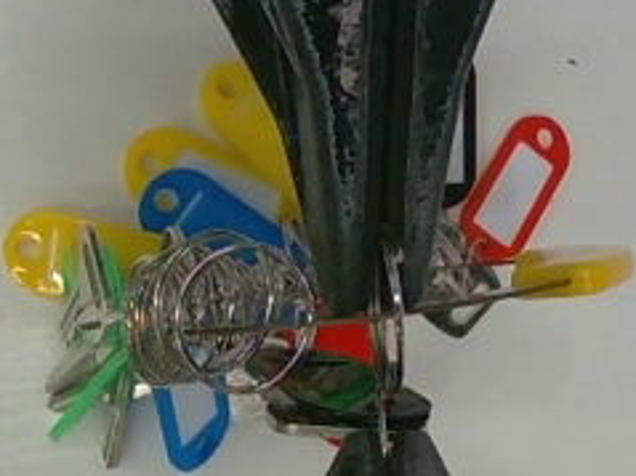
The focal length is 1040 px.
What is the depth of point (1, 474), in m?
0.26
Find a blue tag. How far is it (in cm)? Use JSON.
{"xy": [187, 450], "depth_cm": 27.4}
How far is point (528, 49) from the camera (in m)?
0.31
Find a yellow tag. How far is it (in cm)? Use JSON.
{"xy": [41, 238], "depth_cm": 25.6}
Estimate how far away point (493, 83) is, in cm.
30.5
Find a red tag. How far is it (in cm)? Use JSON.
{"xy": [506, 203], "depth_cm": 30.9}
